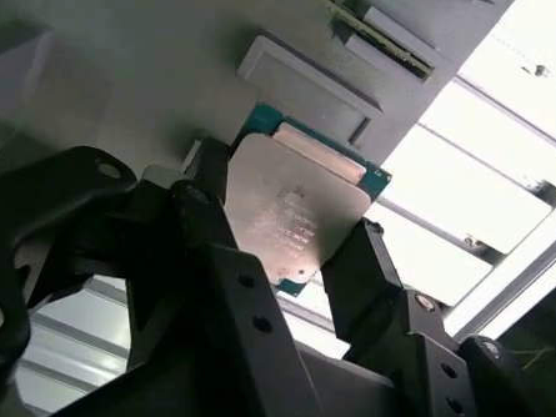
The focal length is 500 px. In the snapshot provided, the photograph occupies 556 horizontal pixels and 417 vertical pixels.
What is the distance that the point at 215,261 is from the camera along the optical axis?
8.5 cm

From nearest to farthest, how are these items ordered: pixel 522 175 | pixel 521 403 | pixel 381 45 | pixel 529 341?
pixel 521 403 → pixel 381 45 → pixel 522 175 → pixel 529 341

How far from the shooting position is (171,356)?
0.07 m

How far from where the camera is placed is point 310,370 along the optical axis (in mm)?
83

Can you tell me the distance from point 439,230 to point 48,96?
188 millimetres

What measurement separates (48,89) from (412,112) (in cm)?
14.9

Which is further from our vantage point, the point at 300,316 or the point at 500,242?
the point at 300,316

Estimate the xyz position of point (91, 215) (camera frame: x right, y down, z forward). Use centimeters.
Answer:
(-3.7, 0.1, 9.6)

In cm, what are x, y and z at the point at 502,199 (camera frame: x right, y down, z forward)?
(10.5, -0.4, 23.6)

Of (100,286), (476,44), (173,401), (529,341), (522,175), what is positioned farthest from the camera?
(529,341)

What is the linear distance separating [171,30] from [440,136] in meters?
0.12

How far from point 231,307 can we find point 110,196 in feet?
0.13

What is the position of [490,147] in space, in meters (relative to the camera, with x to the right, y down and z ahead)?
(0.094, -0.027, 0.224)

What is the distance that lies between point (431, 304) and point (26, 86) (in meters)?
0.17

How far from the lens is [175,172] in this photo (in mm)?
124

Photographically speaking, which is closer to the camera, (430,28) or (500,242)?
(430,28)

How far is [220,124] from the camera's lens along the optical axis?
0.677ft

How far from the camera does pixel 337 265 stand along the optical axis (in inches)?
5.86

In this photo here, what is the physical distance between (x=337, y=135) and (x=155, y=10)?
3.31 inches

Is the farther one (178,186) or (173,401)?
(178,186)

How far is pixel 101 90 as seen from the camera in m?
0.20

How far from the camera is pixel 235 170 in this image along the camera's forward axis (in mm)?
137

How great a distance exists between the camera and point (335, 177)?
14.0cm
